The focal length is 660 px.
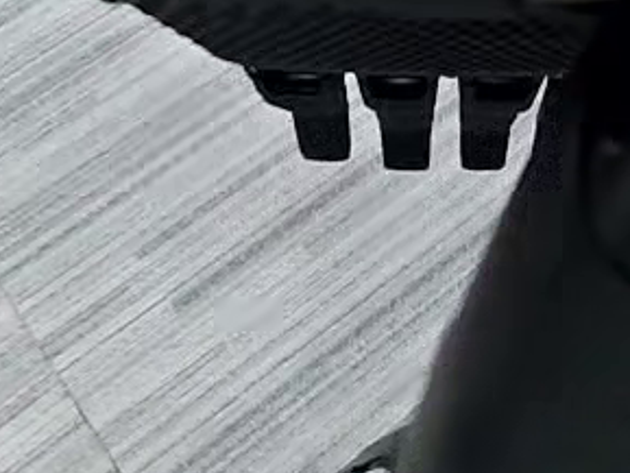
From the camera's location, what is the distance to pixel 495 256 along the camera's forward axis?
6.7cm

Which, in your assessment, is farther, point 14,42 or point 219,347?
point 14,42

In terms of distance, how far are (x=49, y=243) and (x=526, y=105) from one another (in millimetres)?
710

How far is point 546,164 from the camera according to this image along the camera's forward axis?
2.28 inches

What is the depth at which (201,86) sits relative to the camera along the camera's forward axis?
2.574ft

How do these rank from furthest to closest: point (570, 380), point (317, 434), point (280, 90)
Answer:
1. point (317, 434)
2. point (280, 90)
3. point (570, 380)

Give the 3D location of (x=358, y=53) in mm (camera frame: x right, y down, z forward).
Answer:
(5, -22, 80)

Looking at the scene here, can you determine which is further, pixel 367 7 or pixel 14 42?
pixel 14 42

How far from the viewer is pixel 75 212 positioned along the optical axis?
765 millimetres

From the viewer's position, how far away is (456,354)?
0.07 metres

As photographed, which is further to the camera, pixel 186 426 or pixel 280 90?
pixel 186 426

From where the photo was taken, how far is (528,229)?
0.06 metres

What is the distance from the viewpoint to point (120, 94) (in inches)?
31.61

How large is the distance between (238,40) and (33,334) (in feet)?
2.33

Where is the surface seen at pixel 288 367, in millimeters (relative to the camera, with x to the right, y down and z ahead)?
(-23, 126, 656)

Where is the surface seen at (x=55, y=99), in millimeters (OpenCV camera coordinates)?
(-278, -152, 819)

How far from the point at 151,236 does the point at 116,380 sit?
14.7 cm

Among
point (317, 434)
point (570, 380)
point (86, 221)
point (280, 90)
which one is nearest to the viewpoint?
point (570, 380)

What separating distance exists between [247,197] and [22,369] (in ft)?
0.89

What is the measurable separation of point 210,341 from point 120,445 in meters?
0.12

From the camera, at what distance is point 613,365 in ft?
0.19

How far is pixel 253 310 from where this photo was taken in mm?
684

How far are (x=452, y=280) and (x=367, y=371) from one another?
12.2 cm
